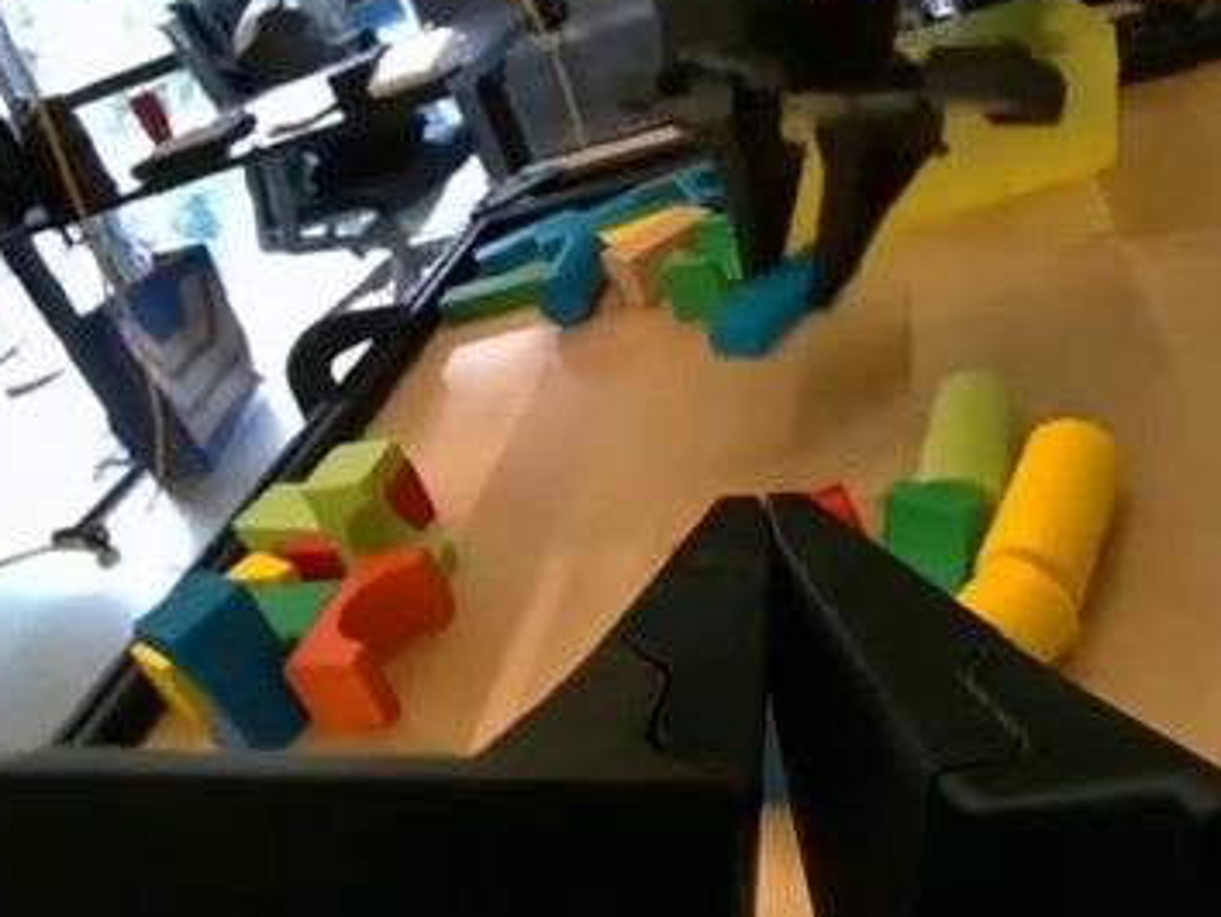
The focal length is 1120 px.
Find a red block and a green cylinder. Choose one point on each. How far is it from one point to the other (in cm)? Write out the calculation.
Red block: at (391, 605), depth ~ 40.5 cm
Green cylinder: at (967, 456), depth ~ 34.8 cm
Gap across the image ~ 20.0 cm
Depth gap = 40.5 - 34.8 = 5.7 cm
Distance = sqrt(gap across the image**2 + depth gap**2) = sqrt(20.0**2 + 5.7**2) = 20.8 cm
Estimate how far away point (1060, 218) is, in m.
0.53
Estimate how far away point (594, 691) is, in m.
0.07
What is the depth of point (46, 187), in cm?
219.8
